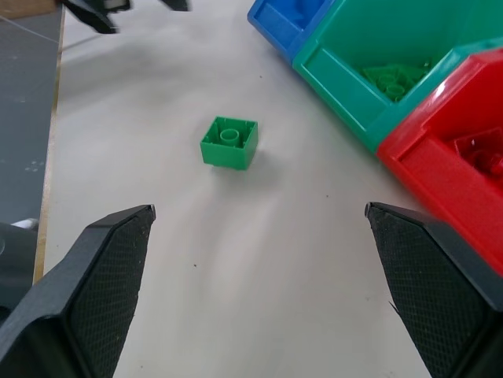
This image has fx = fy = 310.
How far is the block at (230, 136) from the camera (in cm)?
22.6
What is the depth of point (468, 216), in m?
0.149
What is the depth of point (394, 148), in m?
0.178
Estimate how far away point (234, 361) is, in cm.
14.4
